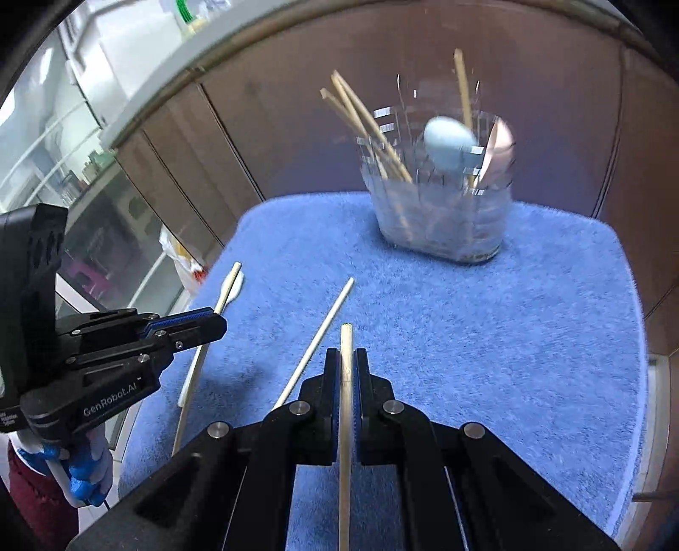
[request] How far away from the viewer does the point at [447, 394] sit? Give it in inches.
[reply] 7.4
[request] Give the depth of the holder seen at [441, 212] relative to the camera. Give it in inches.
[reply] 8.3
[request] Could you estimate how far the light blue spoon seen at [448, 140] is from the camera? Give it in inches.
[reply] 6.0
[request] Along the viewing direction, how far away is the point at [370, 75]? Give it in inches.
[reply] 8.6
[request] Is the pinkish spoon seen at [499, 148] more than 3 inches from where the picture was taken?
[reply] yep
[request] Out of the point at [155, 146] and the point at [479, 421], which one is the farther away?
[reply] point at [155, 146]
[request] Find out if the point at [293, 197] is farther than 8 inches from the camera
[reply] yep
[request] Depth estimate for the point at [366, 270], please. Give it in inches.
[reply] 11.2
